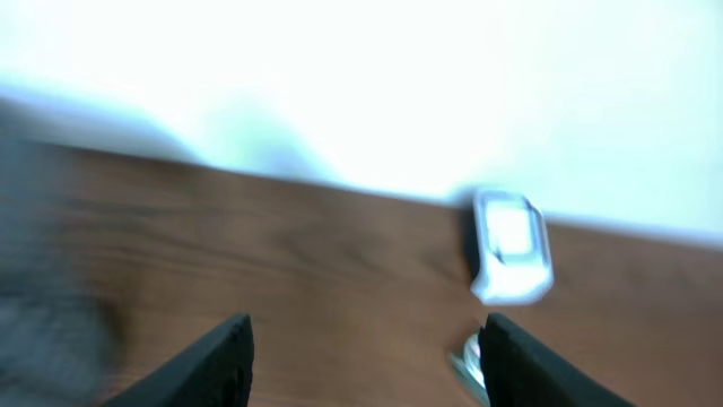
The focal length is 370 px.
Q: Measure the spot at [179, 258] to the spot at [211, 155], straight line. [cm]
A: approximately 14.6 cm
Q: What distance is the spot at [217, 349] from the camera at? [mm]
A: approximately 78 mm
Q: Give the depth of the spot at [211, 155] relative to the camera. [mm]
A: approximately 503 mm
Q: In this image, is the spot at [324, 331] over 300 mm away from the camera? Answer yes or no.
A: yes
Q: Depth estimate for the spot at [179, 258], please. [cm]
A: approximately 44.3 cm
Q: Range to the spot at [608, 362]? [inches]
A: approximately 18.8 in
